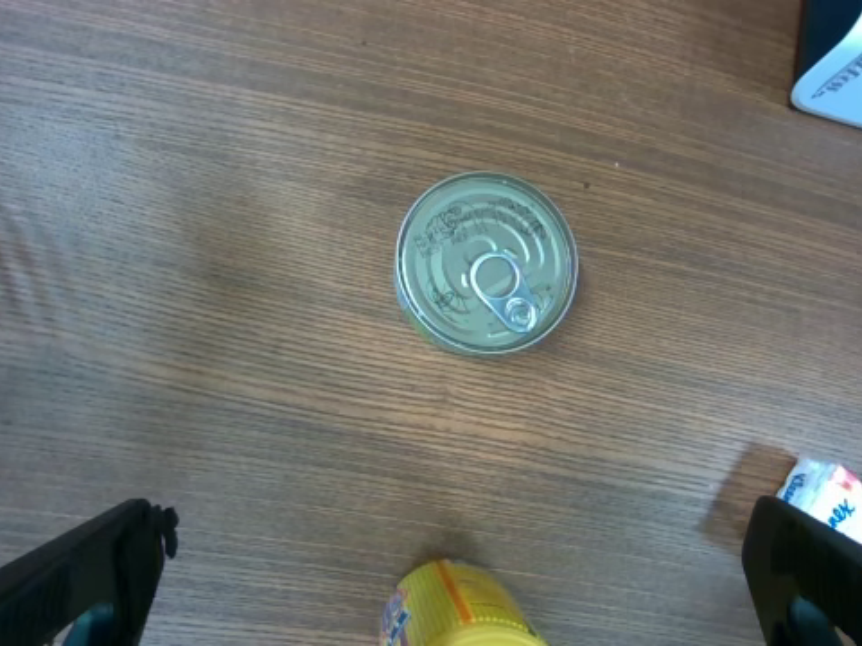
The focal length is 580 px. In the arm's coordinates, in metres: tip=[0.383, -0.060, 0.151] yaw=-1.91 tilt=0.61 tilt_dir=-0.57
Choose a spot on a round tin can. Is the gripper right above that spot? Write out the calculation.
Round tin can: pixel (487, 250)
Where the gripper would land: (392, 451)
Error right in the picture ≈ 0.035 m
Error up in the picture ≈ 0.083 m
Picture right, in the arm's axes = (cos(yaw), sin(yaw)) = (cos(-1.91), sin(-1.91)) = (-0.333, -0.943)
Picture up, in the arm's axes = (-sin(yaw), cos(yaw)) = (0.943, -0.333)
Move = error right × picture right + error up × picture up = 0.035 × (-0.333, -0.943) + 0.083 × (0.943, -0.333) = (0.067, -0.061) m
Goal = tip + move = (0.383, -0.060) + (0.067, -0.061) = (0.450, -0.121) m
Length of the move = √(0.067² + (-0.061)²) = 0.091 m
Lined up (within 0.02 m)? 0.091 ≥ 0.02, so no
